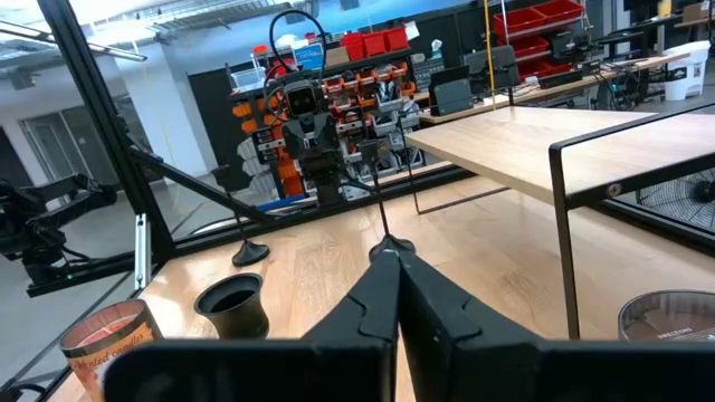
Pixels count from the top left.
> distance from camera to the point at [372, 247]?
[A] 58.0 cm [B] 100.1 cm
[A] 58.0 cm
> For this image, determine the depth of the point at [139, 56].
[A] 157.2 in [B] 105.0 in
[A] 157.2 in
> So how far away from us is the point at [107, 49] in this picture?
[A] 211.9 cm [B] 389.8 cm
[B] 389.8 cm
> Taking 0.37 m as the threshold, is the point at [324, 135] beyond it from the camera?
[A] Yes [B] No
[A] Yes
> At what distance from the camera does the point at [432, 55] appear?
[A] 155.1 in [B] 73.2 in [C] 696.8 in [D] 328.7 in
[A] 155.1 in
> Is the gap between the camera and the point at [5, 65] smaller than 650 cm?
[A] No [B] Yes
[B] Yes
